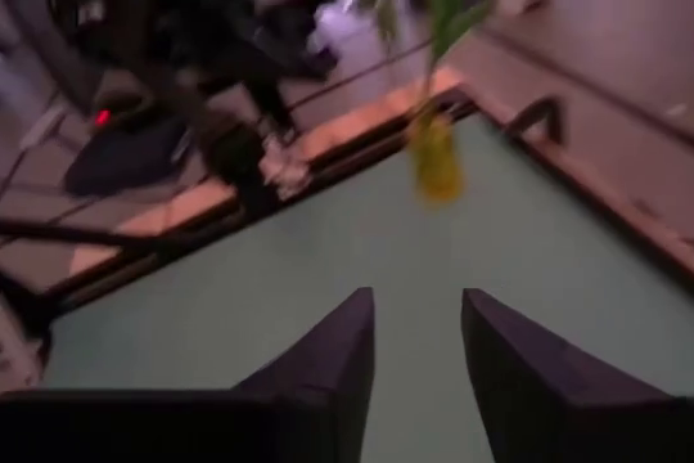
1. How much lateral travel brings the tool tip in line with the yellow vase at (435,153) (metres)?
right 0.055
